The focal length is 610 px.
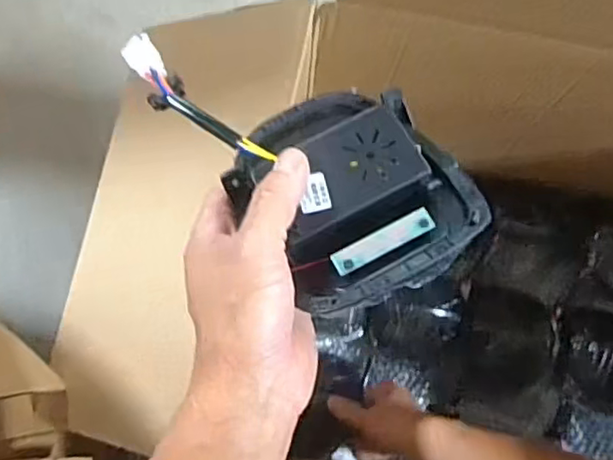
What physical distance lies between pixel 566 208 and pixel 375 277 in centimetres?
58.3

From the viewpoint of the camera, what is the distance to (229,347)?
279mm

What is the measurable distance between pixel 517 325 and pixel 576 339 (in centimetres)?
8.9

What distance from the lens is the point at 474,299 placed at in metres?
0.804

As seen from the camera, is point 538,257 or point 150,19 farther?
point 150,19

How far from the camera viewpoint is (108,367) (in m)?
0.576

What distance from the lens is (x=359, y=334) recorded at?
797mm

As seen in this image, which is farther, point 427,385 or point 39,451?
point 427,385

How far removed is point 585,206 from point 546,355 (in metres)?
0.200

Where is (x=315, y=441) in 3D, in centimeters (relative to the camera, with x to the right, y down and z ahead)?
(1.1, 26.8, 77.3)

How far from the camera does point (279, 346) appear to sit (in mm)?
291

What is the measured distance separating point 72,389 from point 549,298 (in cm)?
59.5

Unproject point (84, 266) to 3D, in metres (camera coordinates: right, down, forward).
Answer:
(-0.217, 0.036, 0.590)

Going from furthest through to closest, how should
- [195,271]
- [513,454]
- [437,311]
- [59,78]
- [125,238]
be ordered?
[59,78], [437,311], [125,238], [513,454], [195,271]

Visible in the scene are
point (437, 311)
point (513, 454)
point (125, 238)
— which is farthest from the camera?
point (437, 311)

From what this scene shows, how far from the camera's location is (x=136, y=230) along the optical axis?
0.608 meters

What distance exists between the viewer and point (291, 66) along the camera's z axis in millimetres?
537

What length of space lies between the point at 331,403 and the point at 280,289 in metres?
0.462

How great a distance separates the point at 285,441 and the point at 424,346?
0.513 m

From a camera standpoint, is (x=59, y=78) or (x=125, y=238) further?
(x=59, y=78)

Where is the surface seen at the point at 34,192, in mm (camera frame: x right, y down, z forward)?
(-403, -55, 893)

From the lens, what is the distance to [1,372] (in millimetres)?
440

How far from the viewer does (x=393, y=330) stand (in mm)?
785
